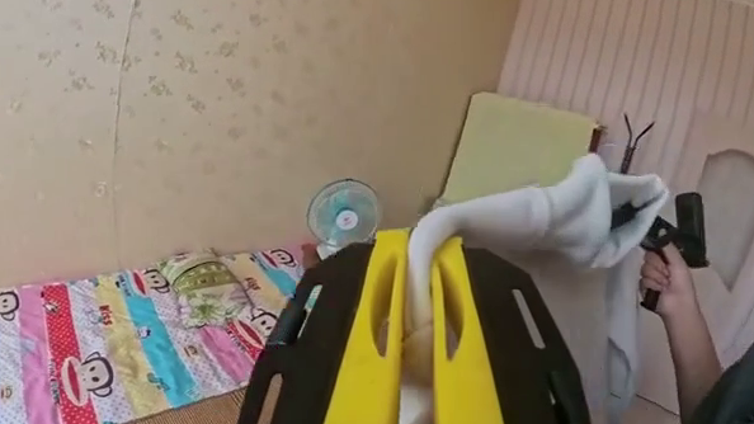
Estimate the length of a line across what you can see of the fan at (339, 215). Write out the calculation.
Actual span: about 36.3 cm
Opposite edges: (308, 226), (379, 202)
Apparent span = sqrt((379 - 308)^2 + (226 - 202)^2) = 75 px
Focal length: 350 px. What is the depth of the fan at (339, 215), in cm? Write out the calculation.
Distance = focal length * actual span / apparent span = 350 * 36.3 / 75 = 169.4 cm
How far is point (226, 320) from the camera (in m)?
1.178
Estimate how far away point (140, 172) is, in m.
1.045
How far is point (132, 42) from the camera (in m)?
0.808
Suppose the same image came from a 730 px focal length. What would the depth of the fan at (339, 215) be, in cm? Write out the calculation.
Distance = focal length * actual span / apparent span = 730 * 36.3 / 75 = 353.3 cm
